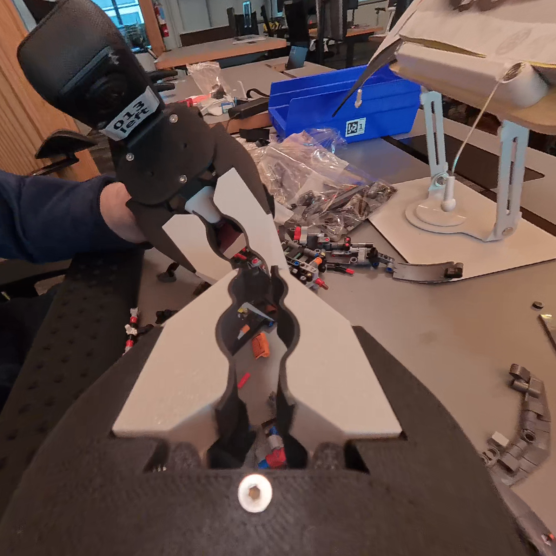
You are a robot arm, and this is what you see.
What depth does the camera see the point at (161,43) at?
Its depth is about 4.064 m.
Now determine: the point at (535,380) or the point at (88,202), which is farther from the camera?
The point at (88,202), it's more distant.
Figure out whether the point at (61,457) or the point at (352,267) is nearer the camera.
That's the point at (61,457).
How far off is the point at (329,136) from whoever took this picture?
0.526 m, roughly.
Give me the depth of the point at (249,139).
Around 0.720 m.
